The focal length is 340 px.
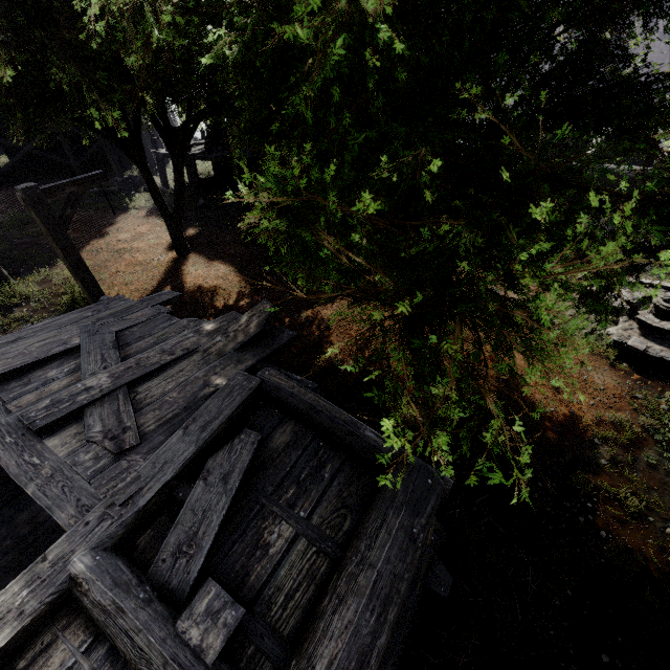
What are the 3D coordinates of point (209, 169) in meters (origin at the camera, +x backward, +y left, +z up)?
(-23.25, 8.68, 11.52)

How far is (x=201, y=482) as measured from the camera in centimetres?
315

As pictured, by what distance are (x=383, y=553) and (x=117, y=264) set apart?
49.5 feet

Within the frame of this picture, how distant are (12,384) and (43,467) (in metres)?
1.79

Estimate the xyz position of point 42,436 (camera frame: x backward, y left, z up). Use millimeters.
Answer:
(-3676, 3211, -1108)

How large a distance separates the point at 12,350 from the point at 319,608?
5.64 metres

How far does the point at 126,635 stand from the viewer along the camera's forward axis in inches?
94.5

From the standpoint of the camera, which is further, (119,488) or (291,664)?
(119,488)

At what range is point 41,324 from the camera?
5789mm

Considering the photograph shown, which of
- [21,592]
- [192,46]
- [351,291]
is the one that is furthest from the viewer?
[192,46]

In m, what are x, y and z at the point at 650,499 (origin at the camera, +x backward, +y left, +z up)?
(-6.35, -5.98, -3.12)

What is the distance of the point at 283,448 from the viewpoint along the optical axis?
3.62 meters

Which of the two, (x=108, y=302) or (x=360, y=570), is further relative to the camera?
(x=108, y=302)

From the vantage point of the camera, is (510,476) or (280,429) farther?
(510,476)

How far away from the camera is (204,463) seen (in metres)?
3.44

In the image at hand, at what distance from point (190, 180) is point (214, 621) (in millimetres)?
20830

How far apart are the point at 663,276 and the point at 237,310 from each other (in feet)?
33.9

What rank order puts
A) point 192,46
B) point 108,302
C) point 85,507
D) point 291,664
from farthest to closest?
point 192,46, point 108,302, point 85,507, point 291,664

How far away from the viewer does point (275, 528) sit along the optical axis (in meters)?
3.11

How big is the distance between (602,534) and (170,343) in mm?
8042

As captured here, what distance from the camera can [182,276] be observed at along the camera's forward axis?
12.8m

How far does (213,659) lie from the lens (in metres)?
2.37

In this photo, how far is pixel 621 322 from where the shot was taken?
33.2ft
